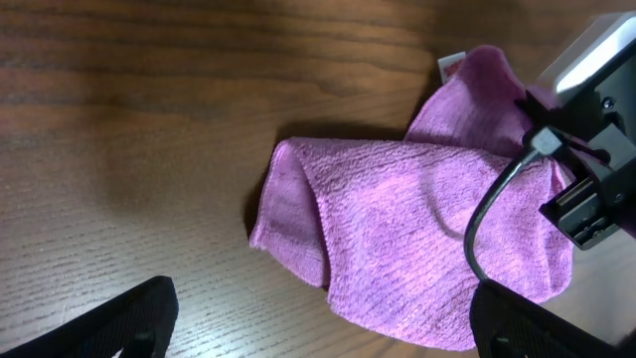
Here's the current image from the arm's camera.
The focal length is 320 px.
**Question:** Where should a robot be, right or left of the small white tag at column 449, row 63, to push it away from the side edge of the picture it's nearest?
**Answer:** right

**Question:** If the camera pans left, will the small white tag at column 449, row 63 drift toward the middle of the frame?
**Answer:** no

